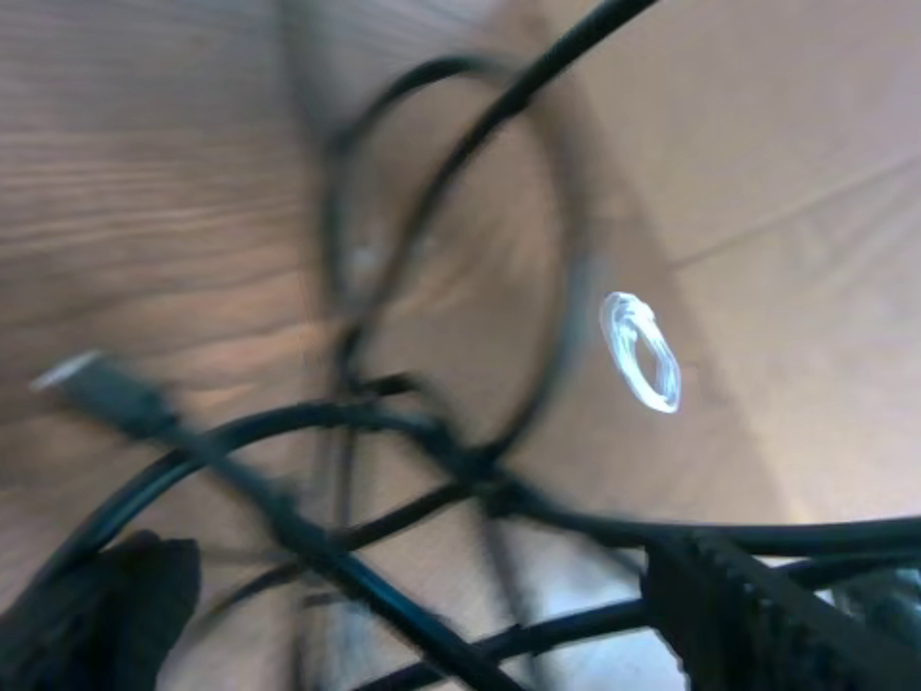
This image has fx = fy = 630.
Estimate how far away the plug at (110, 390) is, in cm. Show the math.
Actual size ≈ 2.1 cm
Opposite edges: (97, 418), (121, 368)
Size in the image = √((121 − 97)² + (418 − 368)²) = 55 px
Depth = focal length × actual size ÷ size in the image = 630 × 2.1 ÷ 55 = 24.1 cm
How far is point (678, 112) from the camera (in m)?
0.734
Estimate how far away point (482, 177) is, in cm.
50.9
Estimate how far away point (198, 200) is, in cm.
29.4
